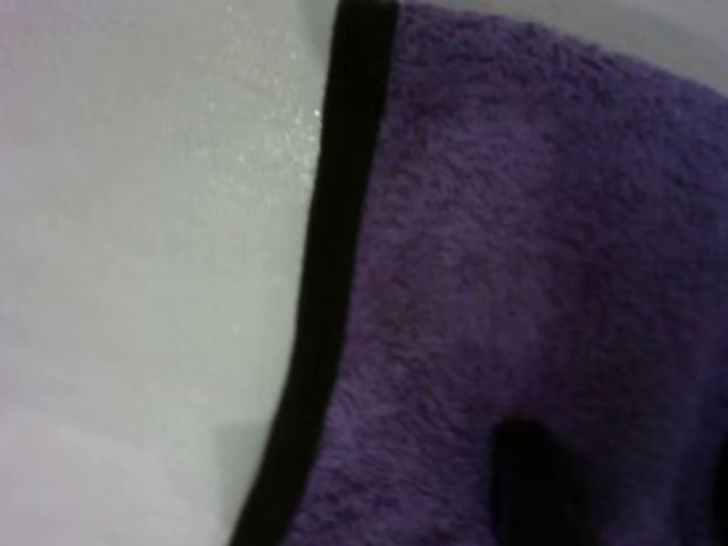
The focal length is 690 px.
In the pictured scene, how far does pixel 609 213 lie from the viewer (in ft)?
0.368

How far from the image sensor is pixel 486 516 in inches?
4.94

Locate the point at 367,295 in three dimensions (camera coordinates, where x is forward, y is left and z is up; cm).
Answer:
(11.2, -0.2, -0.3)

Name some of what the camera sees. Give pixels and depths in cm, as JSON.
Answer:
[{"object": "cloth", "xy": [511, 226], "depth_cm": 11.2}]

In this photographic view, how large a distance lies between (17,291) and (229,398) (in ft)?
0.127

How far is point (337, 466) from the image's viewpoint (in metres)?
0.120

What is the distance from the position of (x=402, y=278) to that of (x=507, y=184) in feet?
0.074

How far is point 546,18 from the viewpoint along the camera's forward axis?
10.3 cm

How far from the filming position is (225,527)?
0.411ft

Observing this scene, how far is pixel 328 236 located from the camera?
0.109 m

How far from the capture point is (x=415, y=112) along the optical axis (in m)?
0.107

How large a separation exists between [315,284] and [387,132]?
0.027 metres

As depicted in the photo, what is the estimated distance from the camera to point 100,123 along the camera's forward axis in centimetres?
10.7

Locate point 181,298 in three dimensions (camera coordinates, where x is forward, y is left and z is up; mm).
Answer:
(115, 29, -3)

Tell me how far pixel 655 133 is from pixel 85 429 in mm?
106
